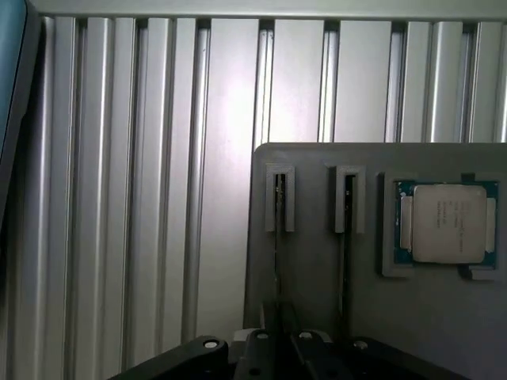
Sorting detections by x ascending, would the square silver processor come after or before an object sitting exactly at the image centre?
after

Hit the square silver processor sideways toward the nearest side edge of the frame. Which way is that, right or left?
right

